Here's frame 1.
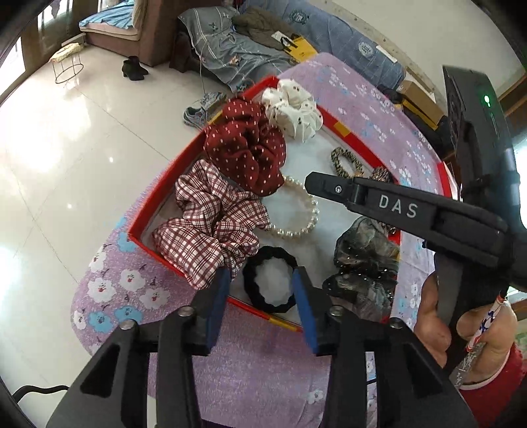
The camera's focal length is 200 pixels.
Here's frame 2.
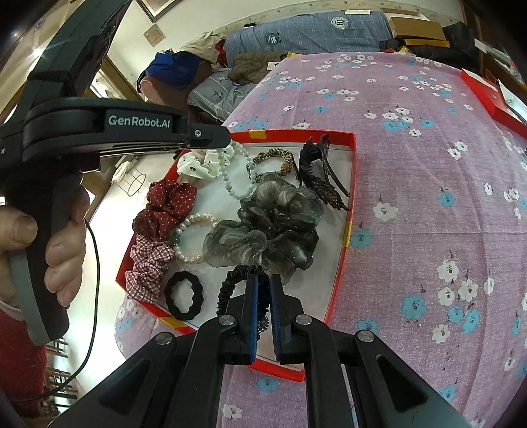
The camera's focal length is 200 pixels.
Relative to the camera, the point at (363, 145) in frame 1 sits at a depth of 10.5in.
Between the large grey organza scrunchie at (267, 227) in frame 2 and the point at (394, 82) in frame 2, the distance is 17.0in.
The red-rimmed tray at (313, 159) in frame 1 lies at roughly 9.2in from the camera.
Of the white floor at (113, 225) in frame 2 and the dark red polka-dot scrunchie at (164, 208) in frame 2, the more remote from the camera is the white floor.
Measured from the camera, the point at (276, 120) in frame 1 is 8.0in away.
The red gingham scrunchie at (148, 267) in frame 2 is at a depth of 8.3in.
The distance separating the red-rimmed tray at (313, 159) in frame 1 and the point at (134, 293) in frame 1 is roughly 9.1in.
